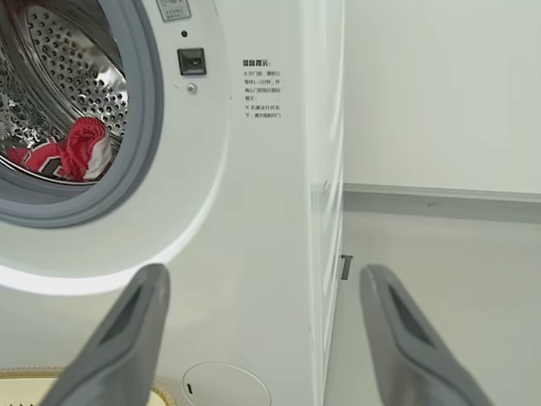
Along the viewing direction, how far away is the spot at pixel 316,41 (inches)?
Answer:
Relative to the camera, the spot at pixel 316,41 sits at a depth of 14.5 inches.
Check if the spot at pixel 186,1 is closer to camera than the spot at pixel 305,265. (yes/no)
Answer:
Yes.
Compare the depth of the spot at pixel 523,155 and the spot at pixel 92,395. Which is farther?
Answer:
Of the spot at pixel 523,155 and the spot at pixel 92,395, the one farther from the camera is the spot at pixel 523,155.
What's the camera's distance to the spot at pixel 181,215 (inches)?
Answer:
The z-distance from the camera to the spot at pixel 181,215 is 17.7 inches.
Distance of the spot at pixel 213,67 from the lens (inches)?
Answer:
In this image, the depth of the spot at pixel 213,67 is roughly 14.9 inches.
